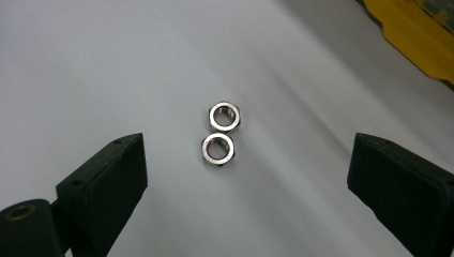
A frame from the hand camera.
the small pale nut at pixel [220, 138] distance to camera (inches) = 6
